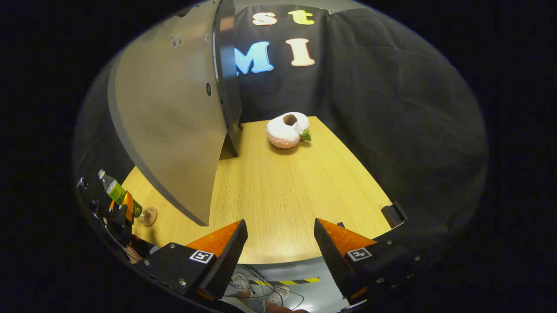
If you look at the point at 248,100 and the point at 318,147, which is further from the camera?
the point at 248,100

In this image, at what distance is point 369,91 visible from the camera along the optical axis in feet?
1.839

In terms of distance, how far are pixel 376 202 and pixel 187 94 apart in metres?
0.512

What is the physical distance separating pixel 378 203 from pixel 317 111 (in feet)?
2.549

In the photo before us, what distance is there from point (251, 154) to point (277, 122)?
0.164 meters

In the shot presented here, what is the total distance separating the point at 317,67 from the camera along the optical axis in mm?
708

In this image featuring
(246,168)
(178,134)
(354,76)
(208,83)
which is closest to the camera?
(178,134)

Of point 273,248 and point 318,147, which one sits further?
point 318,147

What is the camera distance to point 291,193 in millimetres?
368

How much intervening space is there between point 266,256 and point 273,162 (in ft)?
1.076

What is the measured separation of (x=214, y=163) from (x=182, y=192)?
0.135m

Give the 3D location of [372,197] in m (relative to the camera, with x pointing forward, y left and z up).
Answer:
(0.323, -0.268, -0.123)

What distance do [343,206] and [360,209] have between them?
5.0cm

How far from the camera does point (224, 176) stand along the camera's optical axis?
0.431m

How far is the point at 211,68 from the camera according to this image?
0.250 m

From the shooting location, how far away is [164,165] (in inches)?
4.36

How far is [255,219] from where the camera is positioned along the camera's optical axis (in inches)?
12.24

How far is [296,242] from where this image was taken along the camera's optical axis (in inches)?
10.12

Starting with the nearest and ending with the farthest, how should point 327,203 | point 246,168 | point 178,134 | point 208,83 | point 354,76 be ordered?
1. point 178,134
2. point 208,83
3. point 327,203
4. point 246,168
5. point 354,76

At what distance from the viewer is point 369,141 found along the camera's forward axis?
2.202 ft

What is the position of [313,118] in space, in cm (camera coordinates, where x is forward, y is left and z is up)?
(73.3, -18.9, 26.7)

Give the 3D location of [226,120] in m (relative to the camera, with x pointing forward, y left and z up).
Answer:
(0.390, 0.163, 0.138)

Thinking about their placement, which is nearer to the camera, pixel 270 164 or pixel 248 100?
pixel 270 164
